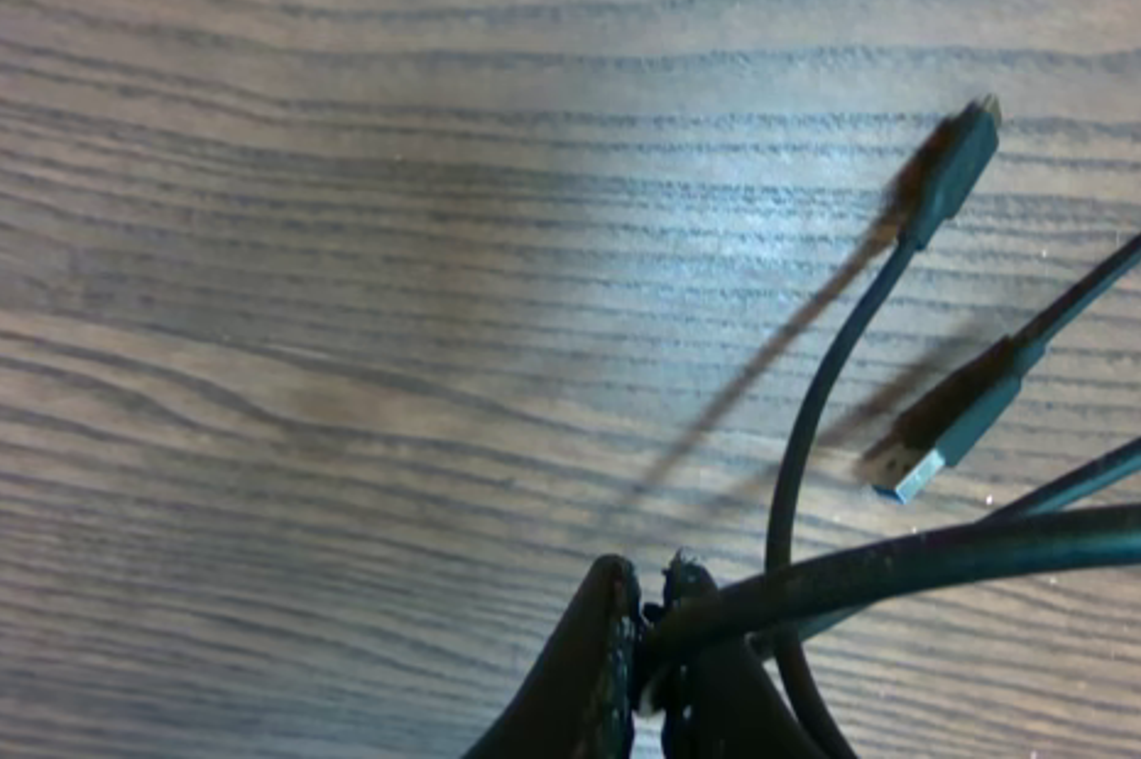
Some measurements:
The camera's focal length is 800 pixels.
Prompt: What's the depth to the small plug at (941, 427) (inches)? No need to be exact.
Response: 7in.

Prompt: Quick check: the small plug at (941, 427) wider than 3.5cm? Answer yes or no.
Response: No.

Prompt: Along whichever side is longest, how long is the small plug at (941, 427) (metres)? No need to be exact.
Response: 0.05m.

